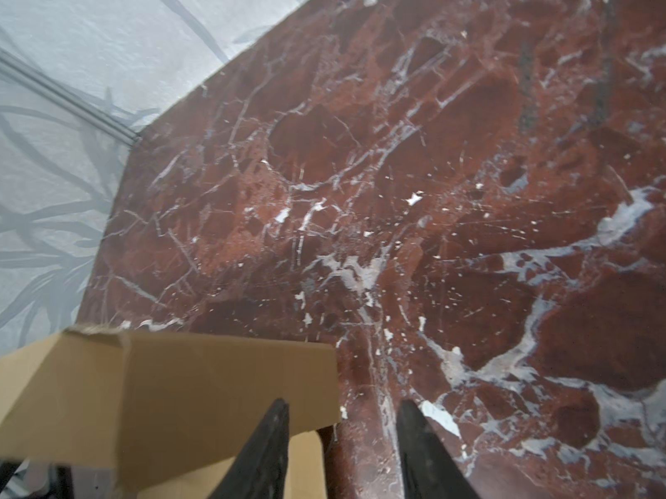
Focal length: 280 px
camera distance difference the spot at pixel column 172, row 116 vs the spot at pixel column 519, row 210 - 436 millimeters
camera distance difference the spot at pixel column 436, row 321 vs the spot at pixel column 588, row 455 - 61 millimeters
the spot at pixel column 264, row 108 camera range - 432 millimeters
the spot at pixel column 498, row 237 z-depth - 200 millimeters
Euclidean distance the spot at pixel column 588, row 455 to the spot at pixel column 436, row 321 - 99 millimeters
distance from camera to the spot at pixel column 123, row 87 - 666 millimeters
